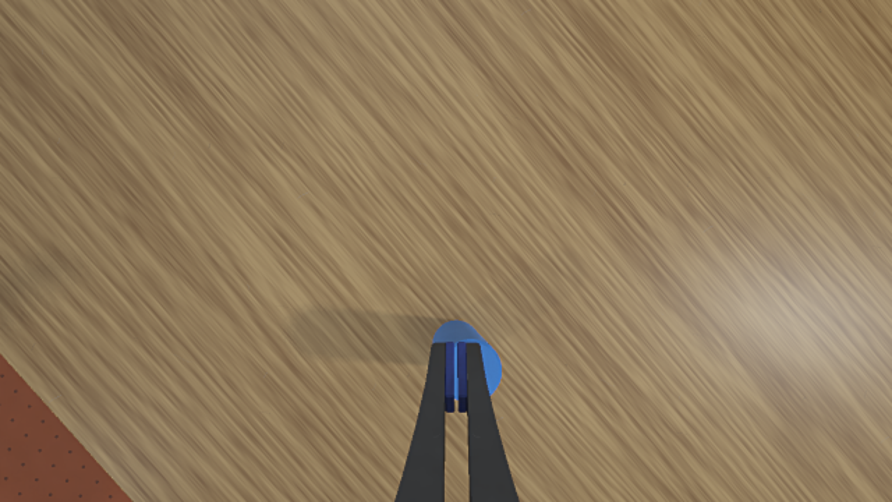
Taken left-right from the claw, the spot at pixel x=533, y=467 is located 5 centimeters to the right.
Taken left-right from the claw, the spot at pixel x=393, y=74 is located 4 centimeters to the left.
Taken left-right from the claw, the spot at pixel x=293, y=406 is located 10 centimeters to the left.
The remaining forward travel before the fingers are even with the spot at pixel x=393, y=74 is 21 centimeters.
